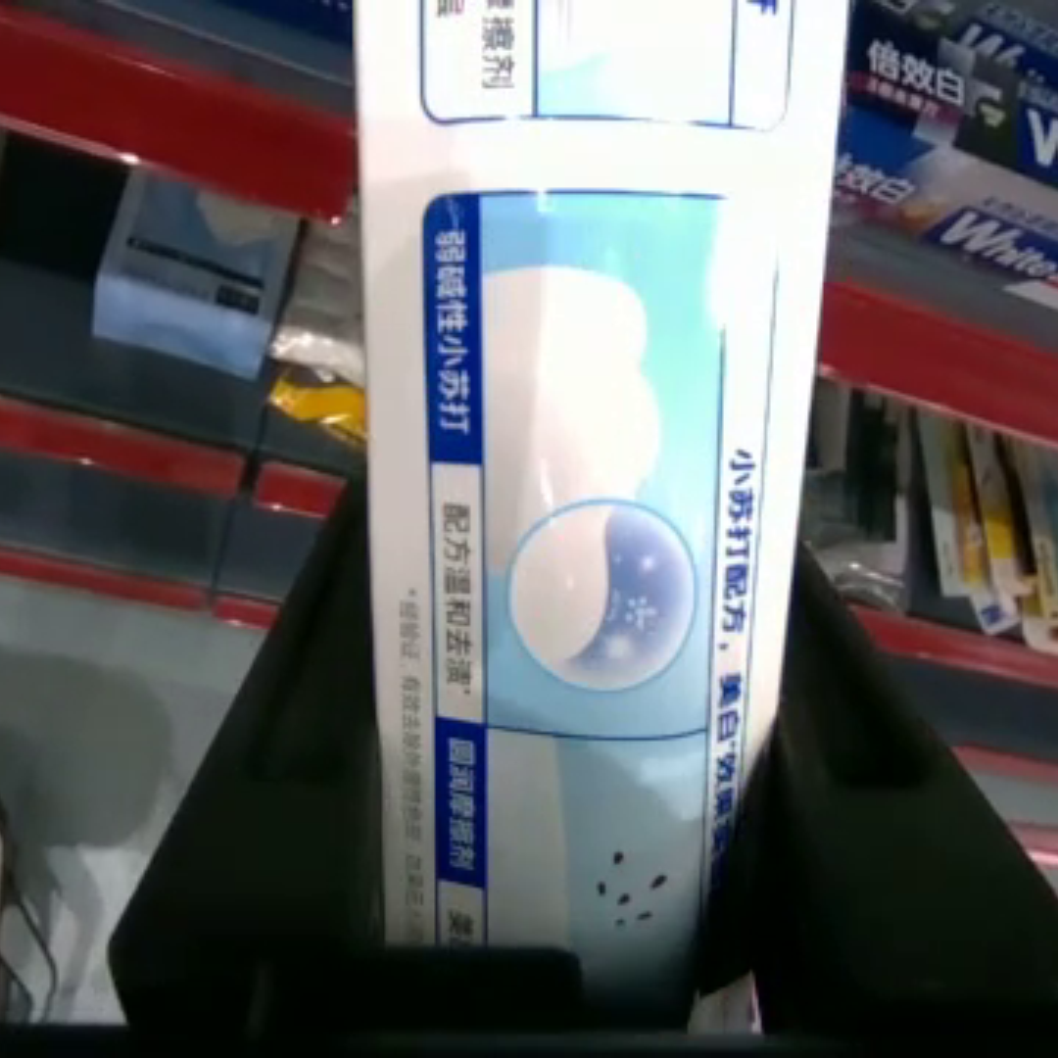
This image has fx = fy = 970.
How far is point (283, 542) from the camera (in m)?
1.056
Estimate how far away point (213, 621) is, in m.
1.132
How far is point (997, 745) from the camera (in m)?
1.280
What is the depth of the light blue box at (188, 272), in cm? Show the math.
Actual size ≈ 11.8 cm
Endpoints: (106, 249), (281, 298)
Size in the image = √((281 - 106)² + (298 - 249)²) = 182 px
Distance = focal length × actual size / size in the image = 970 × 11.8 / 182 = 62.9 cm
